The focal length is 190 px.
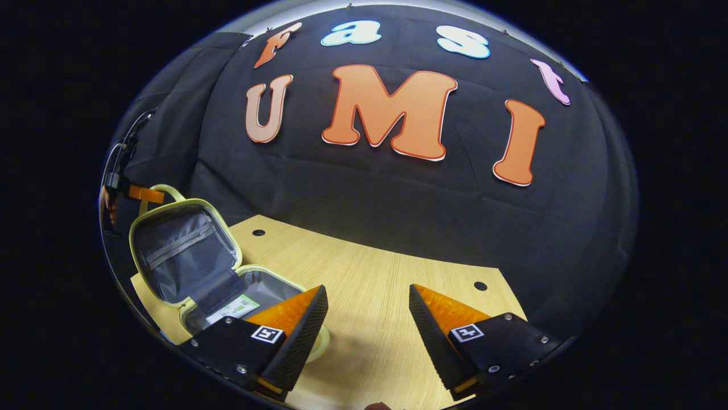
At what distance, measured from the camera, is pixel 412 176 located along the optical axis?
499 mm

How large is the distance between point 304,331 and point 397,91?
0.57 metres

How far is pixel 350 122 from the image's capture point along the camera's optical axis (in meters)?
0.47

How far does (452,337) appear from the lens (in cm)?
6.3

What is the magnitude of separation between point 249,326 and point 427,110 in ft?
1.82

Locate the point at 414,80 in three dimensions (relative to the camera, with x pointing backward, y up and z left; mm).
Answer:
(-368, 410, -134)

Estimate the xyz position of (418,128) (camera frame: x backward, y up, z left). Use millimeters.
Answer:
(-432, 250, -139)

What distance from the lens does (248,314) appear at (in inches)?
10.71

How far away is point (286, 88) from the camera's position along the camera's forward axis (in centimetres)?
45.6

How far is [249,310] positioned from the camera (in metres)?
0.28

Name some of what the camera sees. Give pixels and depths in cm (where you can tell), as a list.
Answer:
- tabletop (370,285): 46.7 cm
- suitcase (188,256)
- case (282,287): 35.5 cm

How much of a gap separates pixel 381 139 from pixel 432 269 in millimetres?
489

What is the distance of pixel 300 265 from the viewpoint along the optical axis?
49.9 centimetres

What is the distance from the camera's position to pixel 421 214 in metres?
0.55

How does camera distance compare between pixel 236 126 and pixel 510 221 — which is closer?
pixel 510 221

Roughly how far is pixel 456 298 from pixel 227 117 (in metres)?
1.23

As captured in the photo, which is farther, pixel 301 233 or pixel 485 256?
pixel 301 233

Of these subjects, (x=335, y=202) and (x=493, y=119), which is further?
(x=335, y=202)
